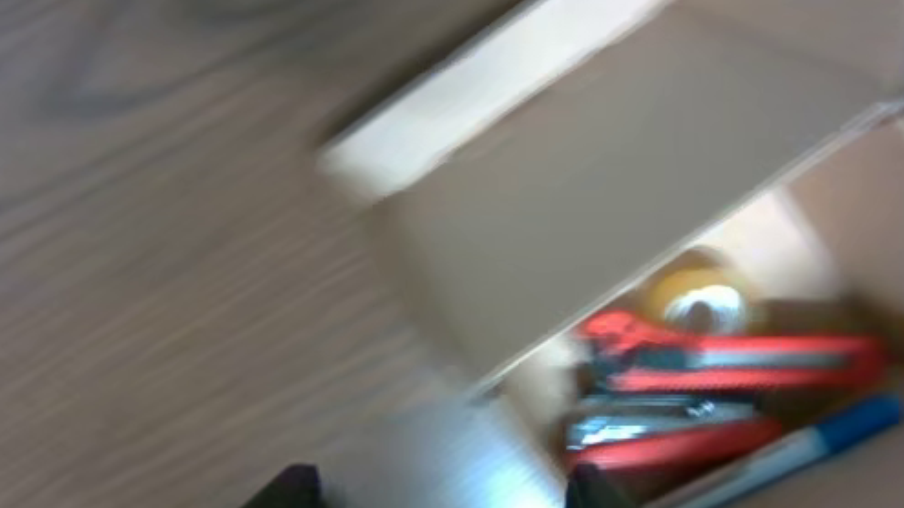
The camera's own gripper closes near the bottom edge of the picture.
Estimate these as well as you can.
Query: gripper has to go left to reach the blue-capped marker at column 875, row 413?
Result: no
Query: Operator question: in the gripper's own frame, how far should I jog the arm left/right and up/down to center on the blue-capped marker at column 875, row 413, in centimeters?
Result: To center the blue-capped marker at column 875, row 413 on the tool axis, the gripper moves 20.8 centimeters to the right and 10.3 centimeters down.
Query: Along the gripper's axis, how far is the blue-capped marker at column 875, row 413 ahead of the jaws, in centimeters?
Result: The along-axis distance from the fingertips to the blue-capped marker at column 875, row 413 works out to 15.1 centimeters.
